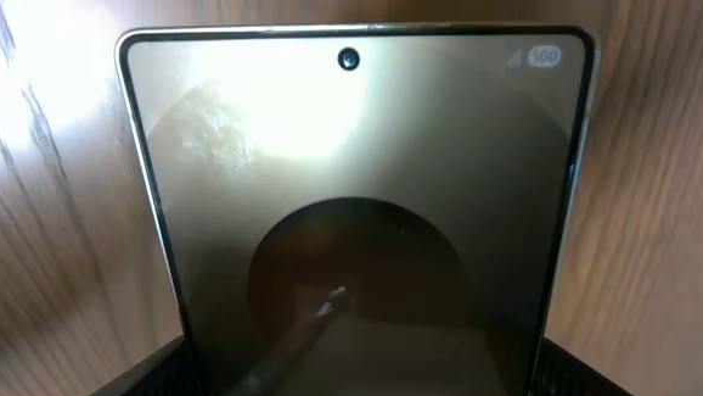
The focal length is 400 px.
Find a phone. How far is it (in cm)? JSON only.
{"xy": [360, 150], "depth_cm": 7.1}
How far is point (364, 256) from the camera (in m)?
0.079
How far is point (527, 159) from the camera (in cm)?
7.1
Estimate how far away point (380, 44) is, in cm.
6.3
